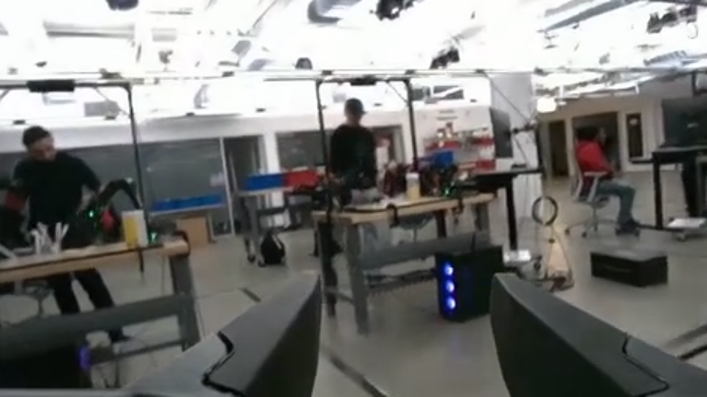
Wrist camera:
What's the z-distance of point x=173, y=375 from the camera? 6 cm
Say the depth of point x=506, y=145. 369 cm
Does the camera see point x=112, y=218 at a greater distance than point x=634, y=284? no
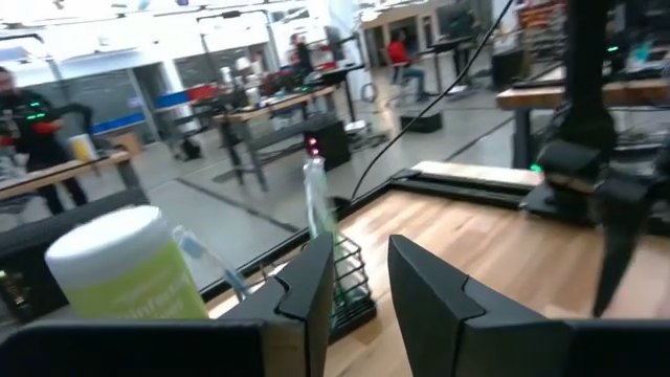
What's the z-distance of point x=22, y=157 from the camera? 238 cm
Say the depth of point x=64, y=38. 374 cm
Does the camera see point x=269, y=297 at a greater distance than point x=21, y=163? no
